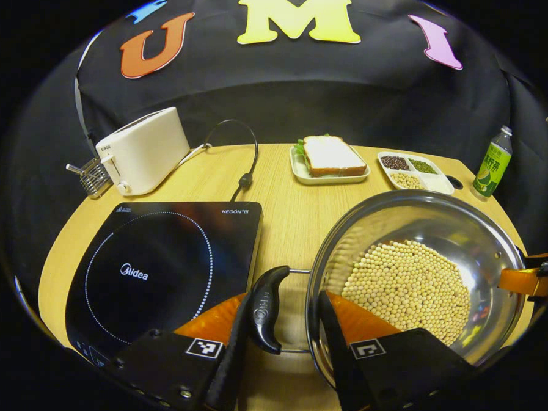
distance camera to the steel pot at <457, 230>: 0.164m
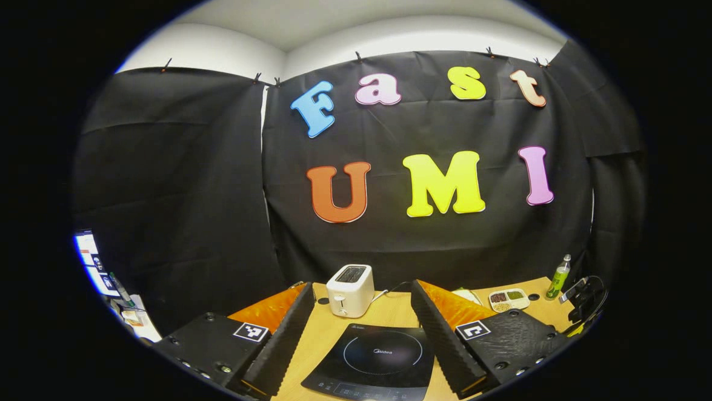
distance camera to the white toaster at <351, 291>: 0.516m
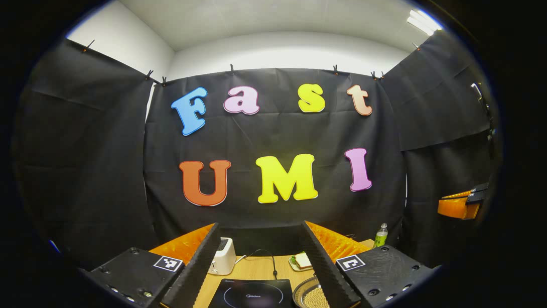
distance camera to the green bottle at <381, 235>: 0.496m
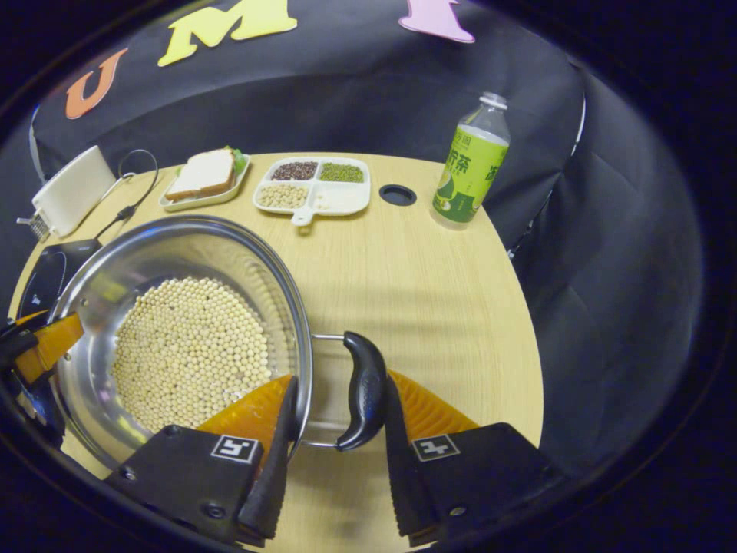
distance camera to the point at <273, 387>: 0.114m
